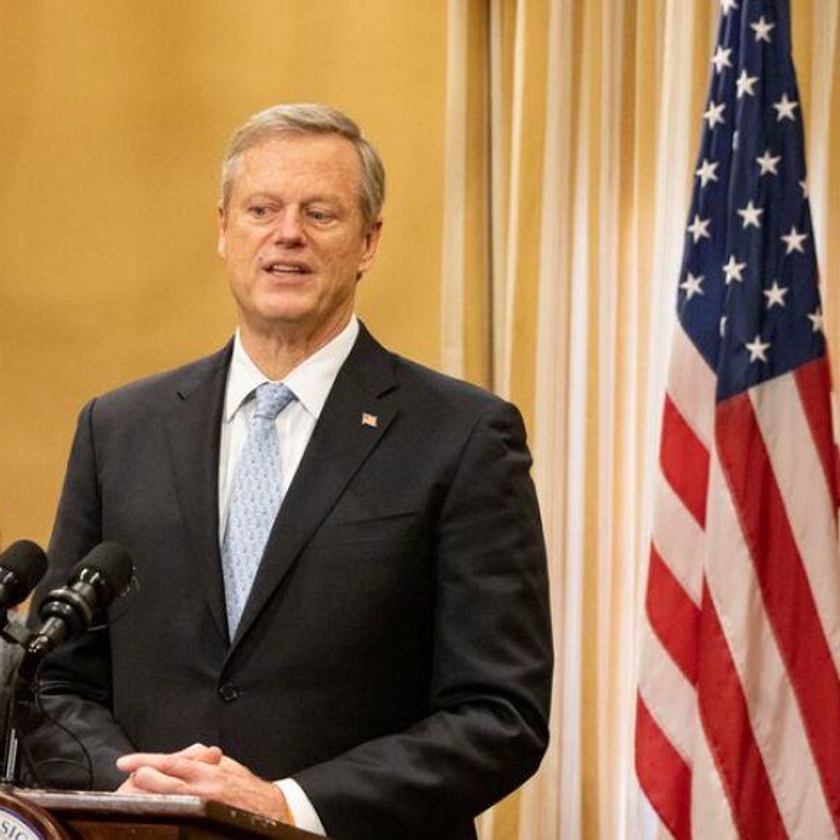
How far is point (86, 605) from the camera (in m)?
3.59
